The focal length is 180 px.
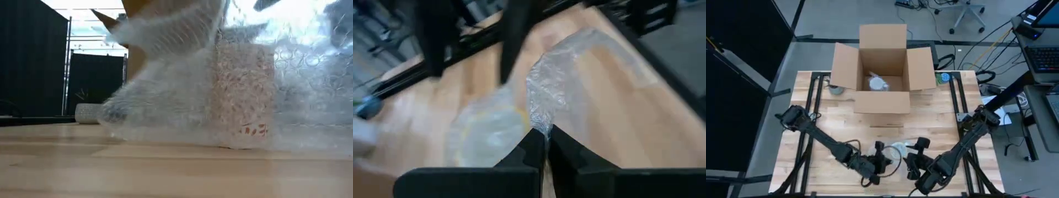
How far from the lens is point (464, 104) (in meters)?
0.401

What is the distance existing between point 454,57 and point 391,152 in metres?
0.285

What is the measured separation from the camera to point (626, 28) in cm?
33.9

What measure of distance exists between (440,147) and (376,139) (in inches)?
9.19

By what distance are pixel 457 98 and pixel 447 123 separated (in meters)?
0.066

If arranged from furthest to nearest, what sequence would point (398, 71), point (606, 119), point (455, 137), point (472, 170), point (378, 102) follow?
point (398, 71)
point (378, 102)
point (455, 137)
point (606, 119)
point (472, 170)

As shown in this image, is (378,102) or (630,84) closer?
(630,84)

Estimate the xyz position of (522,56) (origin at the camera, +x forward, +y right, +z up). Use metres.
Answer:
(0.417, -0.020, 0.104)

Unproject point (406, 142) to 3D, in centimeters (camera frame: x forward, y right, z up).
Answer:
(40.5, -28.4, -9.5)

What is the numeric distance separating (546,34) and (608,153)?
31.1 cm

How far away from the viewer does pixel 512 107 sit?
31.9 centimetres

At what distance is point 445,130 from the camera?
374mm

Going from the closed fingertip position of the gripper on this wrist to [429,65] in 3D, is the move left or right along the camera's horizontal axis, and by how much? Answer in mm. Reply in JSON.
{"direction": "left", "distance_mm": 88}

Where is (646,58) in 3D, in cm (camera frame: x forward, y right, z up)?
(28.3, 18.6, 6.8)

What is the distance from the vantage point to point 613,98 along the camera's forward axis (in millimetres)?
267

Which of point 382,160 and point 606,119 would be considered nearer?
point 606,119

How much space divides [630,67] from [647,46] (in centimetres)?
5.1

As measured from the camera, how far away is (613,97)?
0.875 ft

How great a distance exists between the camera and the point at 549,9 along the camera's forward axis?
1.512 feet

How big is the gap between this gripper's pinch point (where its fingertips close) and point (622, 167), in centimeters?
15.3

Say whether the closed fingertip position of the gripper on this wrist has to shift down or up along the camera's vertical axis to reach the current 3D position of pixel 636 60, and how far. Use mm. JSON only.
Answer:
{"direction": "up", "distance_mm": 85}

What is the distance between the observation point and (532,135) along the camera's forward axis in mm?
85

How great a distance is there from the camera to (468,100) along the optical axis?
1.318ft

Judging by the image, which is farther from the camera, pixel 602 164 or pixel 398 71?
pixel 398 71

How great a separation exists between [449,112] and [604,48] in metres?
0.353

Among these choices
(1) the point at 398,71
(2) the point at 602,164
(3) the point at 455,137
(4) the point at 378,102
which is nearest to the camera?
(2) the point at 602,164

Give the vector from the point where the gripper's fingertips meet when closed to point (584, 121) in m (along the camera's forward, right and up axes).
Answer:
(0.150, 0.067, -0.011)
